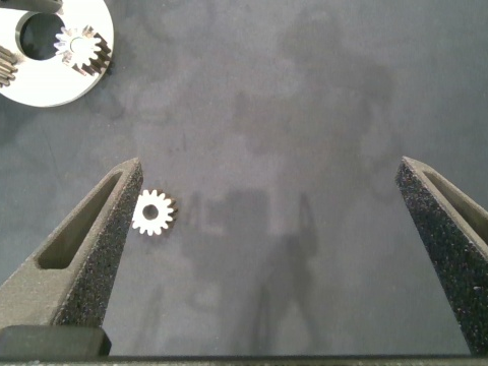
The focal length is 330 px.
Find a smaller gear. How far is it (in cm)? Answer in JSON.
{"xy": [82, 46], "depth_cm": 28.9}
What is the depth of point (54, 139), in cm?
32.4
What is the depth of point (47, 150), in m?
0.32
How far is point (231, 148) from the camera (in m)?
0.32
